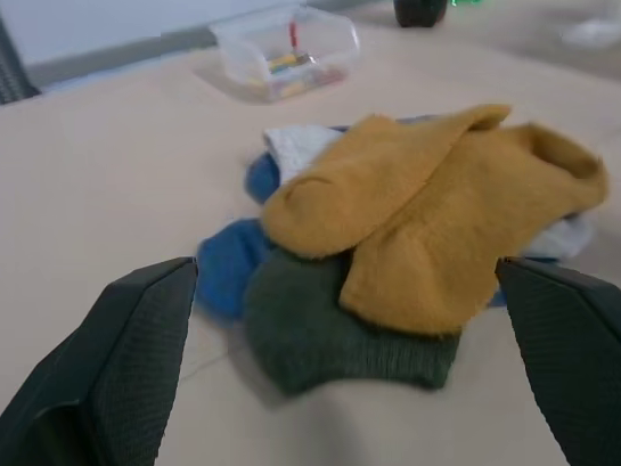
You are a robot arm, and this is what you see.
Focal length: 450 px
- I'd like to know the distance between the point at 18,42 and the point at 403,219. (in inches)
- approx 23.0 inches
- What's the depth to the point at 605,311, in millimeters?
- Its depth is about 69 millimeters.
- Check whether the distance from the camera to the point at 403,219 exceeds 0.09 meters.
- yes
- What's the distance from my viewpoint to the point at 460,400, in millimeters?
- Maybe 160 millimeters.
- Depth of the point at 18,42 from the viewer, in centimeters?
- I'd estimate 55.2 centimeters.
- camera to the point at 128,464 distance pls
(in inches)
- The depth is 2.5 inches.
